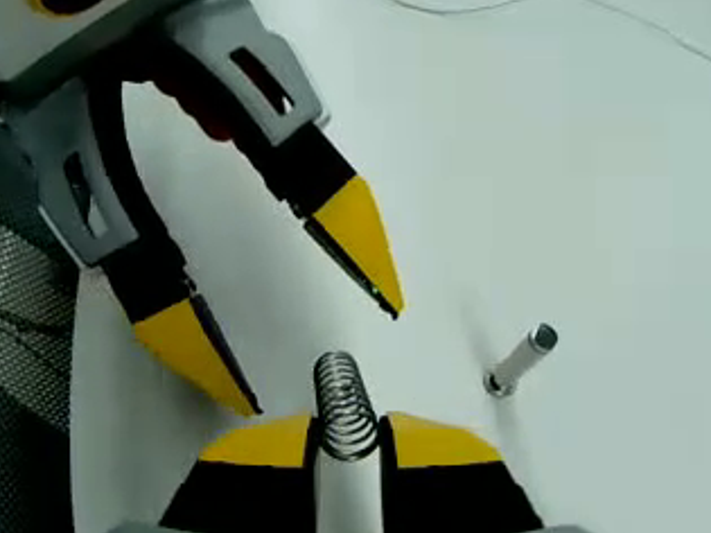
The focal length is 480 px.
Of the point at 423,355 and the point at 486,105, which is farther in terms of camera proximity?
the point at 486,105

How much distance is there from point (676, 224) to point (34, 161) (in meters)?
0.354

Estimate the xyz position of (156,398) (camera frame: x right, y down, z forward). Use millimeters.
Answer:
(-95, 67, 211)

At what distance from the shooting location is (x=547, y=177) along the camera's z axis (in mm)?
290

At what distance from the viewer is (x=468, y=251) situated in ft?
0.852

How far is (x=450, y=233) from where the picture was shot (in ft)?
0.873

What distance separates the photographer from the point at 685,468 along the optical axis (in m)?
0.193

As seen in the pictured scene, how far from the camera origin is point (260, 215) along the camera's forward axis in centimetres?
26.8

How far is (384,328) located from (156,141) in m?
0.197

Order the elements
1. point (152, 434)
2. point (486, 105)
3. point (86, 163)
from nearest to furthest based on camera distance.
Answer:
point (86, 163) < point (152, 434) < point (486, 105)

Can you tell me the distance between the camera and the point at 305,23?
0.374 meters

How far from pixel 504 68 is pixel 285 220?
0.225 m

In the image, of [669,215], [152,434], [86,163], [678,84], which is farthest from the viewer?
[678,84]

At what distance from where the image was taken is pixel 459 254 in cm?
25.9

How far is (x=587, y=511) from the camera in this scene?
18.7cm

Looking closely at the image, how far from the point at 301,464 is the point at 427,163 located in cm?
23.8

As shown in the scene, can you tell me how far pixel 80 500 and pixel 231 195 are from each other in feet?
0.630

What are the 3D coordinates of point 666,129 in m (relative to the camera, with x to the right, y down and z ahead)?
(0.261, -0.103, 0.323)

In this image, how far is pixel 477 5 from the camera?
40.4cm

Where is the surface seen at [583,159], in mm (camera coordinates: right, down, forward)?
(160, -70, 300)

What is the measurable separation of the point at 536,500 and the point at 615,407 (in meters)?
0.064

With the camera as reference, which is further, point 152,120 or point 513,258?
point 152,120

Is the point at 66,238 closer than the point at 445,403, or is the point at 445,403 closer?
the point at 66,238
